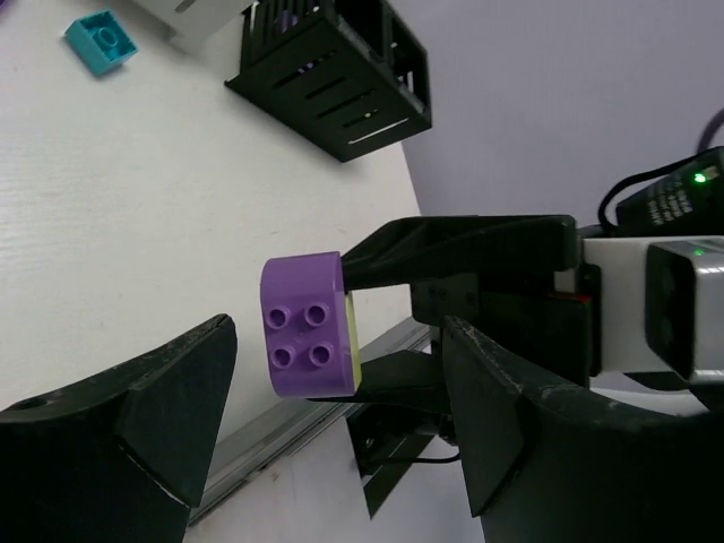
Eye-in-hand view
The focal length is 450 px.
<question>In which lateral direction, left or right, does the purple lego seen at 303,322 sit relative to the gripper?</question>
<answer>Left.</answer>
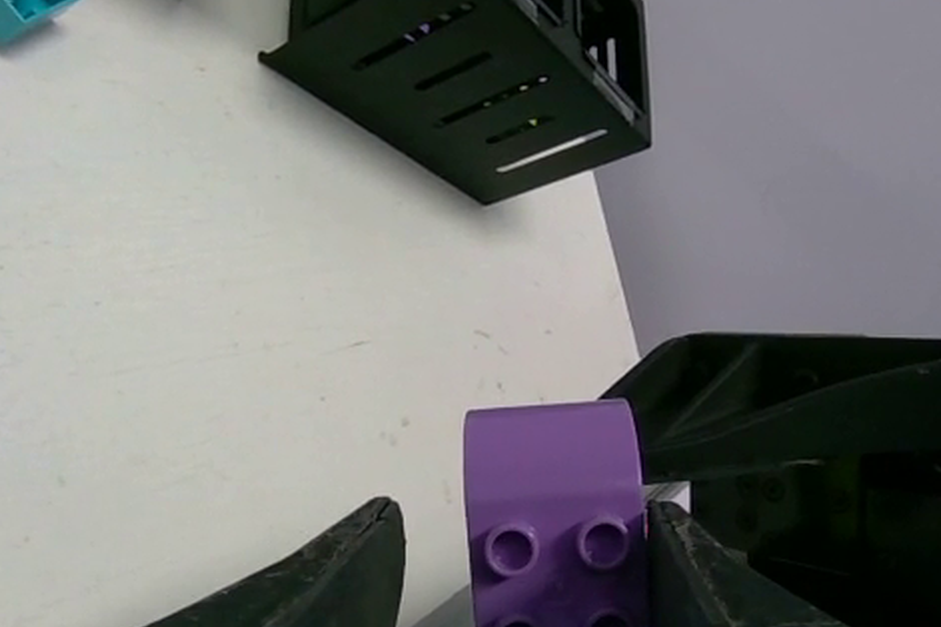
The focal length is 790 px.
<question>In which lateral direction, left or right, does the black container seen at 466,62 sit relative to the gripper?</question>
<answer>Left.</answer>
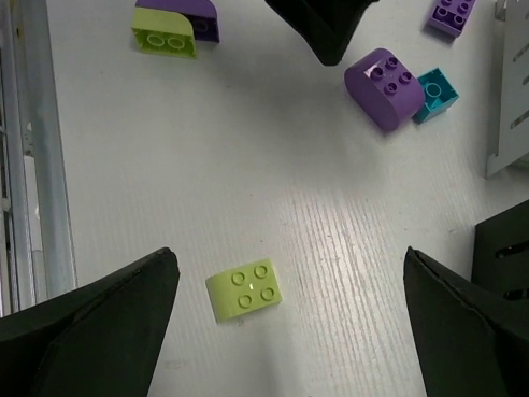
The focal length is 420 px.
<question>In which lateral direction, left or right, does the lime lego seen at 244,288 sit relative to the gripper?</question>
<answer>Left.</answer>
